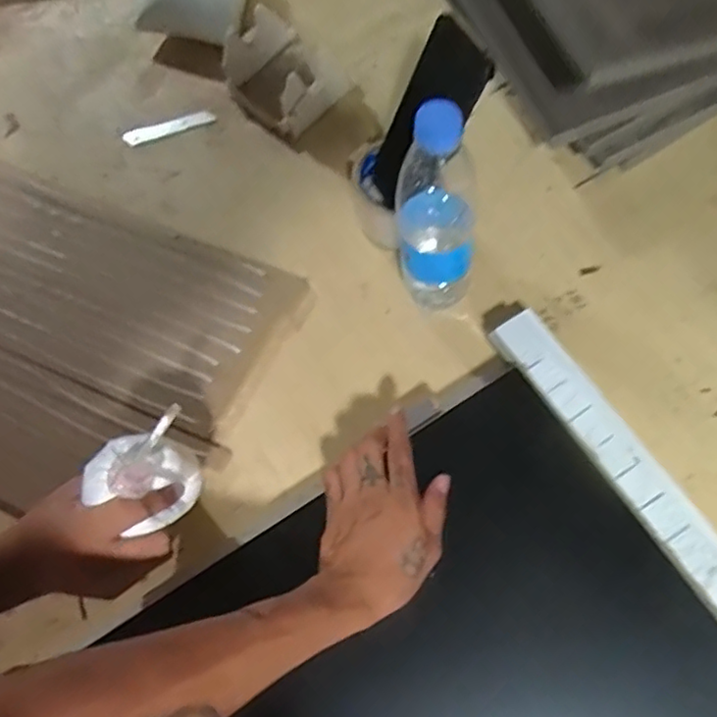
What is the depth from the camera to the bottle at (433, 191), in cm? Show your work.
Opposite edges: (433, 99), (433, 309)
Real span across the view ≈ 17.5 cm
Span in the image = 309 − 99 = 210 px
Focal length ≈ 610 px
Depth = focal length × real span / span in the image = 610 × 17.5 / 210 = 50.8 cm
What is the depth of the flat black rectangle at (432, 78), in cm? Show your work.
Opposite edges: (466, 33), (389, 209)
Real span across the view ≈ 17.1 cm
Span in the image = √((466 − 389)² + (209 − 33)²) = 192 px
Depth = focal length × real span / span in the image = 610 × 17.1 / 192 = 54.3 cm
